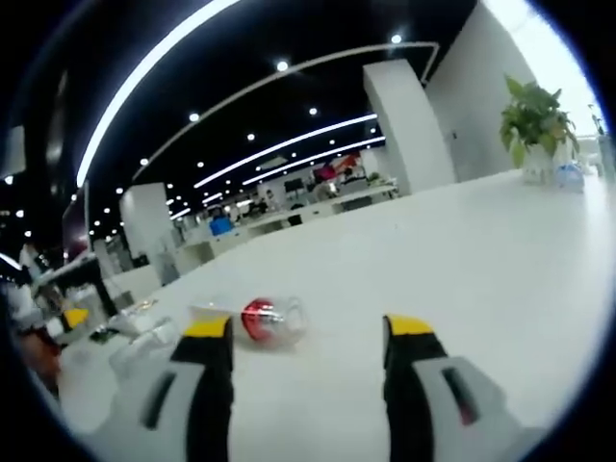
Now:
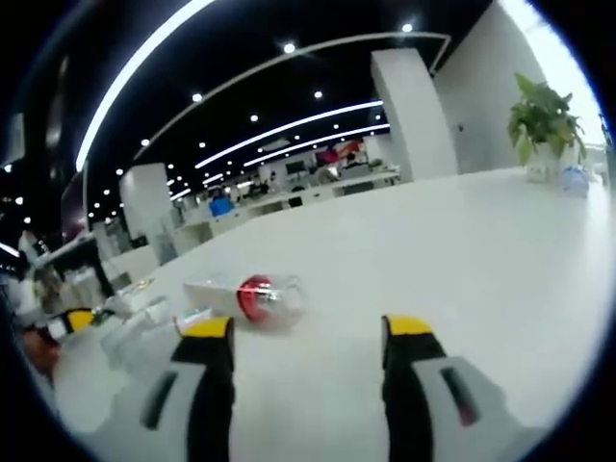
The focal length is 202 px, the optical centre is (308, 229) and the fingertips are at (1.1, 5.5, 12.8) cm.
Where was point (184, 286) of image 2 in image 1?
[188, 308]
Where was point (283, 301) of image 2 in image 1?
[285, 322]
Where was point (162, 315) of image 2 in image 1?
[168, 335]
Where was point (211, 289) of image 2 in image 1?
[215, 311]
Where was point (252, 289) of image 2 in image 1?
[256, 311]
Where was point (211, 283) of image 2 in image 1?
[213, 305]
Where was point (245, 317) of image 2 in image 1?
[250, 337]
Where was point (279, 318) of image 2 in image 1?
[282, 337]
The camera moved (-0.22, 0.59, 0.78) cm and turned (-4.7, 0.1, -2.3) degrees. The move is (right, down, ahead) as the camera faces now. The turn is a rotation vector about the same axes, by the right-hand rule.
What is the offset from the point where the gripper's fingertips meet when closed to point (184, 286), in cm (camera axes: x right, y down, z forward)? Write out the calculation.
In image 1: (188, 308)
Lens distortion: too large to triangulate
Depth: about 22.0 cm
Right of the camera: about -16.2 cm
Down from the camera: about 7.4 cm
From the fingertips = (right, down, depth) - fingertips = (-16.2, 7.4, 22.0) - (1.1, 5.5, 12.8) = (-17.3, 1.9, 9.2) cm
If I closed now, would that point be between the fingertips? no
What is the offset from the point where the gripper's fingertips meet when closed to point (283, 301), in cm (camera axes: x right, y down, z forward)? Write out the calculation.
In image 1: (285, 322)
Lens distortion: small
Without the rotation = (285, 322) rotated by (4.7, -0.1, 2.3) degrees = (282, 302)
Parallax in x = 282 - 283 = -1 px, too small to triangulate
Depth: about 15.8 cm
Right of the camera: about -2.1 cm
Down from the camera: about 5.9 cm
From the fingertips = (right, down, depth) - fingertips = (-2.1, 5.9, 15.8) - (1.1, 5.5, 12.8) = (-3.2, 0.4, 3.0) cm
If I closed now, would that point be between the fingertips? no
